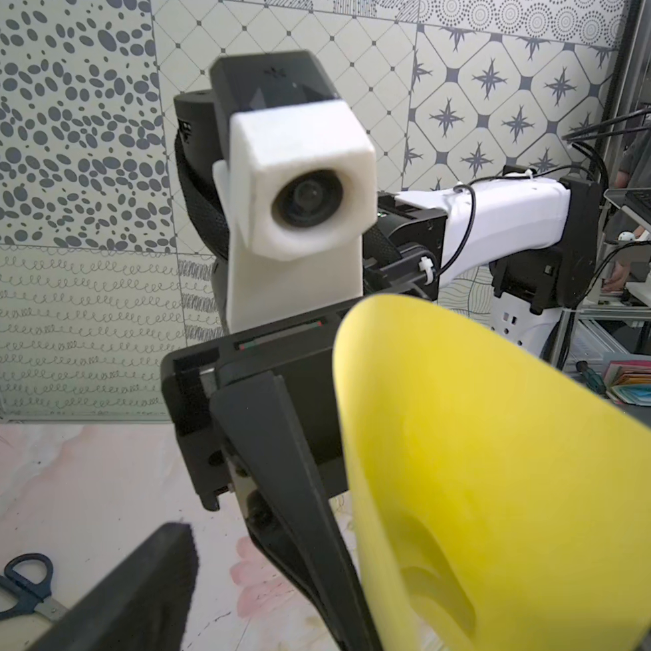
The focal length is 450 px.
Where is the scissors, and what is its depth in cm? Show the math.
Position in the image: (34, 595)
Edges: (21, 554), (21, 615)
Span in pixels = 615 - 554 = 61 px
Actual span: about 6.8 cm
Depth = focal length * actual span / span in pixels = 450 * 6.8 / 61 = 50.2 cm
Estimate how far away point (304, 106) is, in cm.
11.2
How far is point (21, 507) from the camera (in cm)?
59.6
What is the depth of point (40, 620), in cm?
48.0
